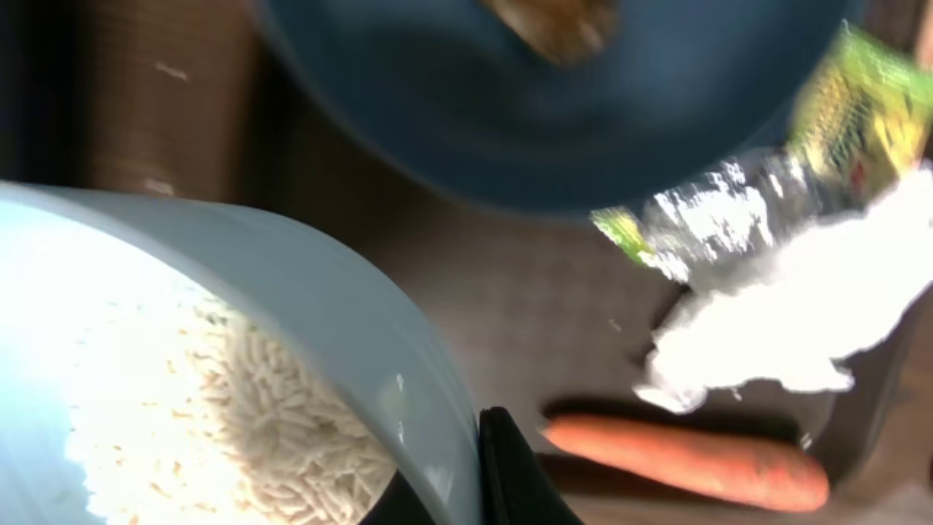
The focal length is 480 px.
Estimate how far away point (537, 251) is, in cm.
20.2
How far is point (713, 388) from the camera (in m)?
0.222
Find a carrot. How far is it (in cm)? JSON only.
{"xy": [750, 471], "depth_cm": 20.5}
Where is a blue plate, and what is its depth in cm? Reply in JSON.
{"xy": [522, 133], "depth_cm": 18.6}
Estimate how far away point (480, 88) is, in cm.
18.3
